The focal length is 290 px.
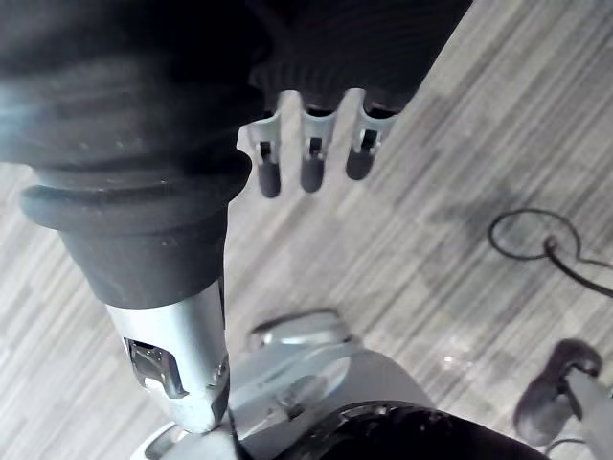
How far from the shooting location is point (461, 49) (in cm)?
59.7

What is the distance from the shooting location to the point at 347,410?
23.8 centimetres

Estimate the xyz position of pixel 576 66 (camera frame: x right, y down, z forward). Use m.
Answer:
(0.528, -0.337, 0.535)

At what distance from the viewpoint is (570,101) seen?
0.531m

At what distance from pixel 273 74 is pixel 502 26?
0.781 metres

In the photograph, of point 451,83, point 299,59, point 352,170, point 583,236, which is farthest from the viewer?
point 451,83

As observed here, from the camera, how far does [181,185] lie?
70 millimetres

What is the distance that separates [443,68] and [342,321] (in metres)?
0.564

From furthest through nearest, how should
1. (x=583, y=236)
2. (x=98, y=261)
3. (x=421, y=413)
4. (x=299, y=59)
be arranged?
(x=583, y=236) → (x=421, y=413) → (x=98, y=261) → (x=299, y=59)

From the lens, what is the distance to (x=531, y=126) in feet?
1.782

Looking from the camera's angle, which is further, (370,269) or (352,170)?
(370,269)

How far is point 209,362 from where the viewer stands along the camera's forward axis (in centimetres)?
20.5

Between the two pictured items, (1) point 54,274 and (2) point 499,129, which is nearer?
(2) point 499,129

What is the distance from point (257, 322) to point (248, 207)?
25.8 centimetres

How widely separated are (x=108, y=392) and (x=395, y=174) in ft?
2.667

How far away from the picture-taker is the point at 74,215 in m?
0.071

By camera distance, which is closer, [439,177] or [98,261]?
[98,261]

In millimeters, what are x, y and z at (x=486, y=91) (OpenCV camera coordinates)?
(373, -302, 573)

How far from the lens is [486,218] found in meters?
0.542

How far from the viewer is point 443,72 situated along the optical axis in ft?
1.970

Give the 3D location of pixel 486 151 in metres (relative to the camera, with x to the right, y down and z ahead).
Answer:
(0.362, -0.176, 0.557)

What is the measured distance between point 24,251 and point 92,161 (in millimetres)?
1069

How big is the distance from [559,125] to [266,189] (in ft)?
2.162
